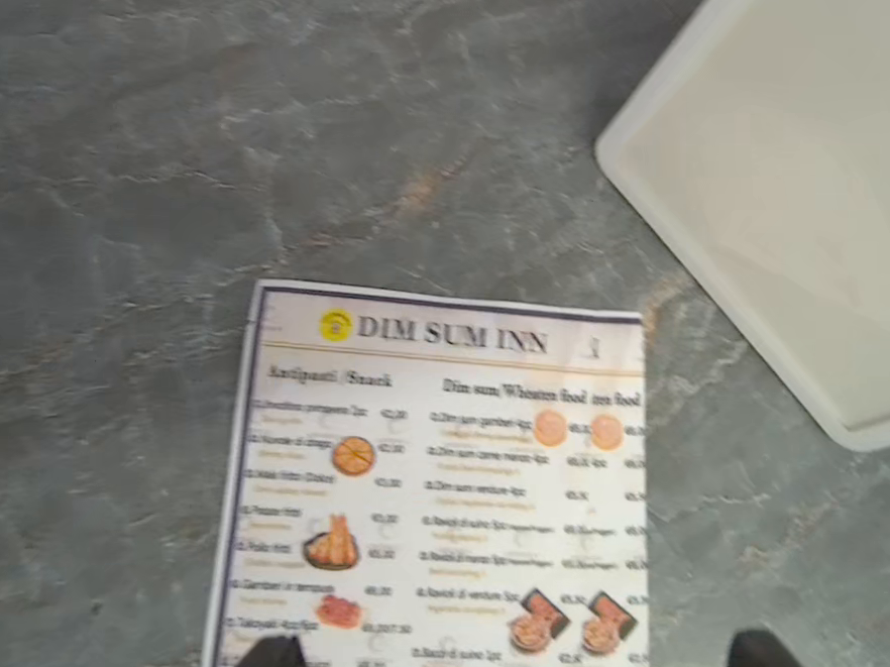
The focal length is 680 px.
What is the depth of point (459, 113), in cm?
30.5
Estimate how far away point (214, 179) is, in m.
0.284
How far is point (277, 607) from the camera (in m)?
0.255
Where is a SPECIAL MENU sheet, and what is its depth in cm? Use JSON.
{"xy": [435, 503], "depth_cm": 27.0}
